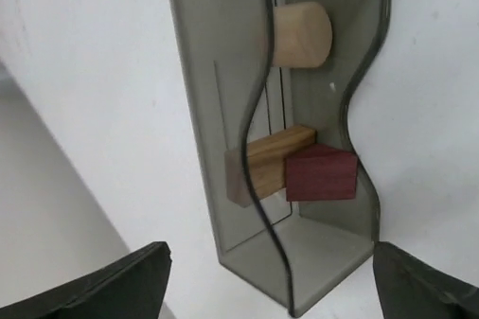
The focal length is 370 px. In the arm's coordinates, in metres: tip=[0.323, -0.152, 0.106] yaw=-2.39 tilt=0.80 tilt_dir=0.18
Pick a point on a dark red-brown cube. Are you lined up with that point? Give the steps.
Dark red-brown cube: at (321, 172)
Spot straight below the gripper: (379, 178)
Error right in the image ≈ -0.026 m
Error up in the image ≈ 0.003 m
Image right, in the arm's axes = (cos(yaw), sin(yaw)) = (cos(-2.39), sin(-2.39)) = (-0.731, -0.683)
Image up, in the arm's axes = (-sin(yaw), cos(yaw)) = (0.683, -0.731)
Move = error right × image right + error up × image up = -0.026 × (-0.731, -0.683) + 0.003 × (0.683, -0.731) = (0.021, 0.016) m
Target = tip + move = (0.323, -0.152) + (0.021, 0.016) = (0.344, -0.136) m
Distance to move = √(0.021² + 0.016²) = 0.026 m
Lined up (within 0.02 m)? 0.026 ≥ 0.02, so no
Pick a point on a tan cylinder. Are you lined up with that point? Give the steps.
Tan cylinder: at (304, 30)
Spot straight below the gripper: (379, 178)
Error right in the image ≈ -0.033 m
Error up in the image ≈ 0.076 m
Image right, in the arm's axes = (cos(yaw), sin(yaw)) = (cos(-2.39), sin(-2.39)) = (-0.731, -0.683)
Image up, in the arm's axes = (-sin(yaw), cos(yaw)) = (0.683, -0.731)
Move = error right × image right + error up × image up = -0.033 × (-0.731, -0.683) + 0.076 × (0.683, -0.731) = (0.076, -0.033) m
Target = tip + move = (0.323, -0.152) + (0.076, -0.033) = (0.399, -0.185) m
Distance to move = √(0.076² + (-0.033)²) = 0.083 m
Lined up (within 0.02 m)? 0.083 ≥ 0.02, so no
